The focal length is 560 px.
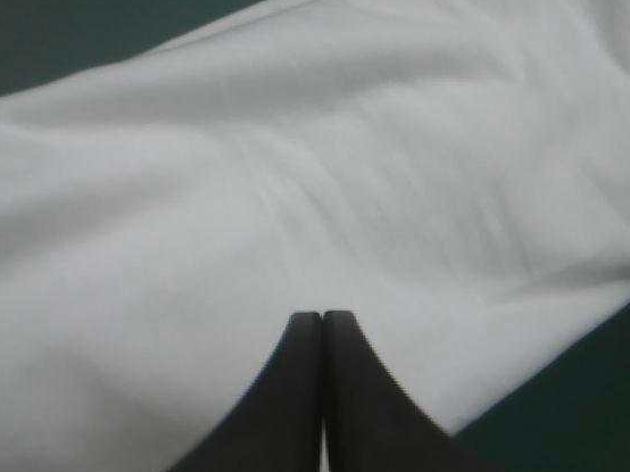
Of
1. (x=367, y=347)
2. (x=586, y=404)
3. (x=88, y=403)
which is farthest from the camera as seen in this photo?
(x=586, y=404)

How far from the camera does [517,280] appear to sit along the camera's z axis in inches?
8.82

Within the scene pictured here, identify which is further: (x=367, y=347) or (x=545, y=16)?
(x=545, y=16)

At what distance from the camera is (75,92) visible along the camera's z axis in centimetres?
17.6

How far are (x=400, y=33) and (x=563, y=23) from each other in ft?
0.261

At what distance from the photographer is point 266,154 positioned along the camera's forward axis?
19.4 cm

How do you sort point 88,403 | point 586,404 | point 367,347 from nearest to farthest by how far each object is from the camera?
point 367,347, point 88,403, point 586,404

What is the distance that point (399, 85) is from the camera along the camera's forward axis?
0.214 m

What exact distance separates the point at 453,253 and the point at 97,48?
0.144m

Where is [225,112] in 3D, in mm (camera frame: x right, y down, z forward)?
(-31, -43, 191)

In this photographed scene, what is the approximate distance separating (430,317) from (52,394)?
126 mm

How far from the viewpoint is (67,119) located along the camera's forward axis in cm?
17.4

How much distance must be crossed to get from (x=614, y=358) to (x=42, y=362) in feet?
0.701

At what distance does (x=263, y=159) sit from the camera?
0.635 ft

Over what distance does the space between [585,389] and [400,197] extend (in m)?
0.109

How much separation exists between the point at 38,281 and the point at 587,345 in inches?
8.02

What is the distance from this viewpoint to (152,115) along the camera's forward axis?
0.600ft

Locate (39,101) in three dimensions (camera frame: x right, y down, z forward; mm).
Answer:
(-84, -41, 172)

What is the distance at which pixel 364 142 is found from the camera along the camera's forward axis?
8.15 inches

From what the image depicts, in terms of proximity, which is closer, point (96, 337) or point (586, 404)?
point (96, 337)

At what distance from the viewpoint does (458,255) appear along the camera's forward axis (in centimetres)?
21.6

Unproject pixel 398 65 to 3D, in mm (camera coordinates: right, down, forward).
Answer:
(32, -66, 215)
